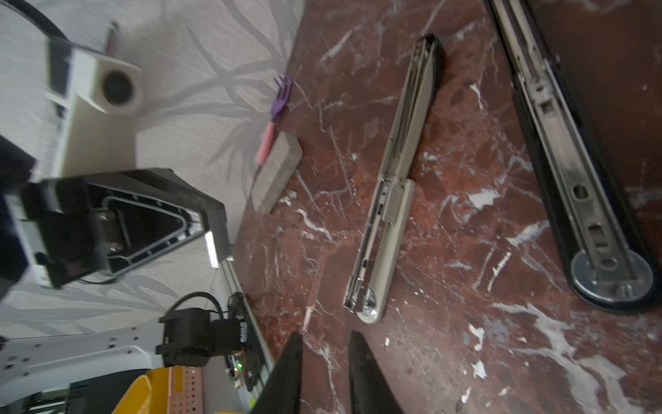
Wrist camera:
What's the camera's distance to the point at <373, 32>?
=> 0.350 metres
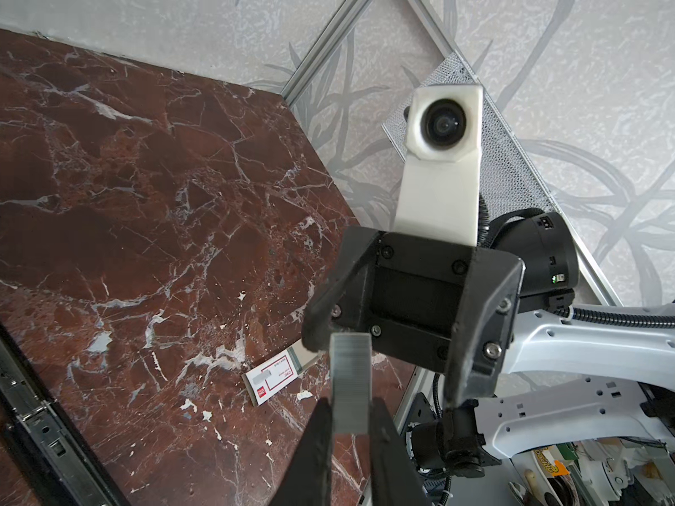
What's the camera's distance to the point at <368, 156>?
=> 0.739 metres
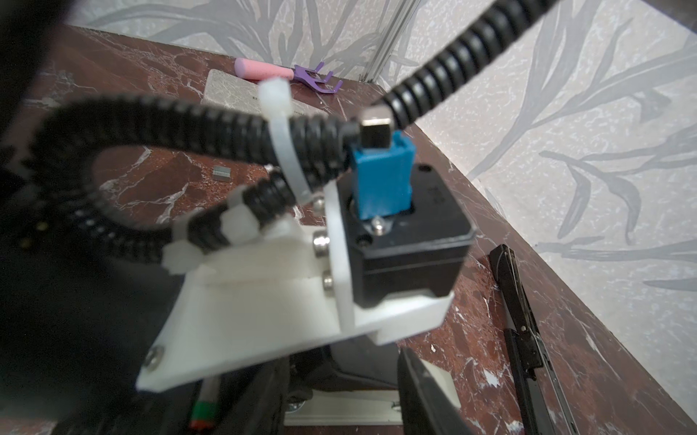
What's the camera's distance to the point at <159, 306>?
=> 0.075 metres
